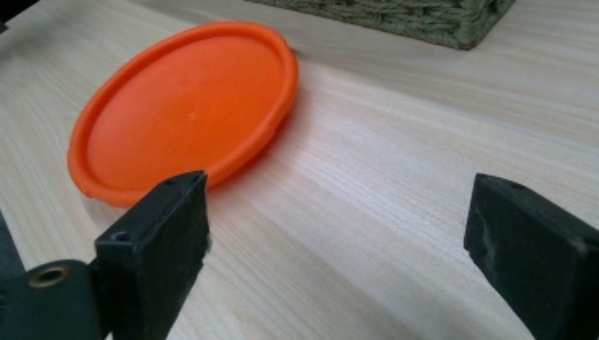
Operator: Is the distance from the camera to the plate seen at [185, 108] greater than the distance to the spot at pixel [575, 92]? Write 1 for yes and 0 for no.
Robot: 1
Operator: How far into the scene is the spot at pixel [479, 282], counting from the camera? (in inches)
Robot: 4.9 in.
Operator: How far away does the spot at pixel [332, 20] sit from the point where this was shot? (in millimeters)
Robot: 247 mm.
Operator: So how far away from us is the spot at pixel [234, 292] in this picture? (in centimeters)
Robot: 15.2 cm.
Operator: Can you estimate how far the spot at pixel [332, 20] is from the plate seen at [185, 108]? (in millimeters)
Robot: 120 mm.
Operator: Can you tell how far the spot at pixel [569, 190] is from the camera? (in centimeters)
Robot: 13.1 cm.
